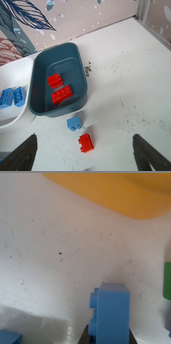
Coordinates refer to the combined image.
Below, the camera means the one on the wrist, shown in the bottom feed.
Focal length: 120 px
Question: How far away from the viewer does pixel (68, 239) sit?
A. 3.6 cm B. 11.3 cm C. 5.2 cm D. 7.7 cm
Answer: B.

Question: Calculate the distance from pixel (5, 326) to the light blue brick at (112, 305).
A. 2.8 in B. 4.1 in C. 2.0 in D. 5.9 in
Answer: B.

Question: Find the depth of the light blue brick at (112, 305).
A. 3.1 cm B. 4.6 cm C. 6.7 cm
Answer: C.

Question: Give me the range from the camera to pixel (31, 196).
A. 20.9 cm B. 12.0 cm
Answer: B.

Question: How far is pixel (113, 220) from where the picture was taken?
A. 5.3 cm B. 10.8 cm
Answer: B.

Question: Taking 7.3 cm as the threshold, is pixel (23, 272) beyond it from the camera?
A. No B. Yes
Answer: B.

